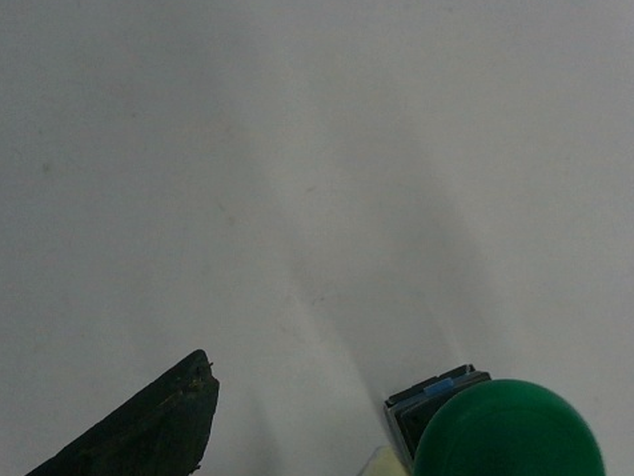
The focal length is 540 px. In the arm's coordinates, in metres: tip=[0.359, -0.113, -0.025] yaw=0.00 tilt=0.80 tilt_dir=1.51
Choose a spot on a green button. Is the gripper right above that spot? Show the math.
Green button: at (509, 471)
Where the gripper would land: (399, 381)
Gap right in the image ~ 0.014 m
Gap up in the image ~ -0.019 m
Image right, in the arm's axes = (cos(yaw), sin(yaw)) = (cos(0.00), sin(0.00)) = (1.000, 0.000)
Image up, in the arm's axes = (-sin(yaw), cos(yaw)) = (0.000, 1.000)
Move = gap right * image right + gap up * image up = 0.014 * (1.000, 0.000) + (-0.019) * (0.000, 1.000) = (0.014, -0.019) m
Goal = tip + move = (0.359, -0.113) + (0.014, -0.019) = (0.373, -0.132) m
Distance to move = sqrt(0.014**2 + (-0.019)**2) = 0.024 m
Lined up (within 0.02 m)? 0.024 >= 0.02, so no
